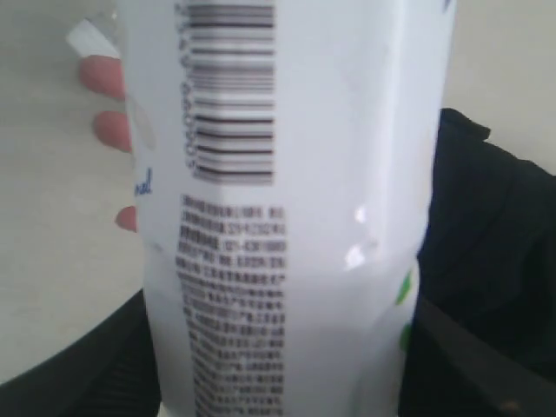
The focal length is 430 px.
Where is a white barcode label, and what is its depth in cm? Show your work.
Pixel: (227, 65)
Edge pixels: (182, 93), (274, 91)
Apparent size = √((274 - 182)² + (93 - 91)²) = 92 px
True size ≈ 1.4 cm
Distance = focal length × true size / apparent size = 430 × 1.4 / 92 = 6.5 cm
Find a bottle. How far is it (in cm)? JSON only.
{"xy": [288, 121], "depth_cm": 6.4}
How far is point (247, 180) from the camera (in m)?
0.066
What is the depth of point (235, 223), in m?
0.068
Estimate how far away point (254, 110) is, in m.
0.063
